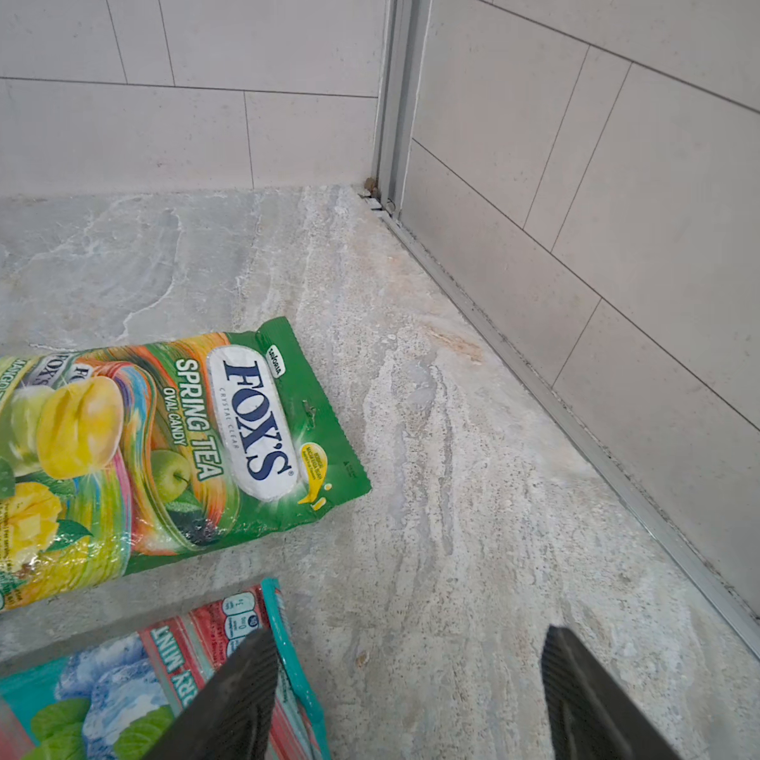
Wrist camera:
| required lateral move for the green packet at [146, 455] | Left. |
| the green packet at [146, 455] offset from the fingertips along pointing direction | 10.2 cm. |
